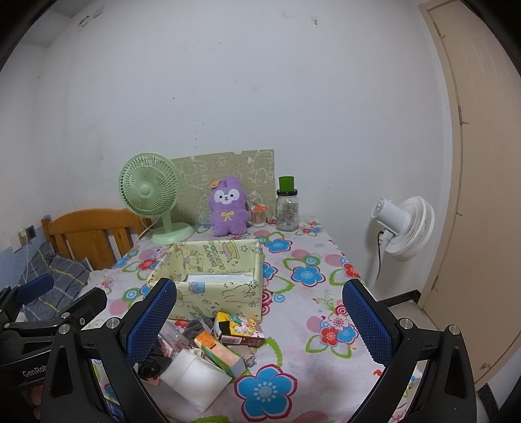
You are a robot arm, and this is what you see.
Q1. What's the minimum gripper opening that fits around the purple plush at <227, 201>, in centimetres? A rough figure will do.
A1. 13 centimetres

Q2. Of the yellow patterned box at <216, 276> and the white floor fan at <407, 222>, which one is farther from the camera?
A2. the white floor fan

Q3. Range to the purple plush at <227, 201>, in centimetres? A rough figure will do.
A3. 69 centimetres

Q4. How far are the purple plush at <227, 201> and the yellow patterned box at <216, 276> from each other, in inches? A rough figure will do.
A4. 12 inches

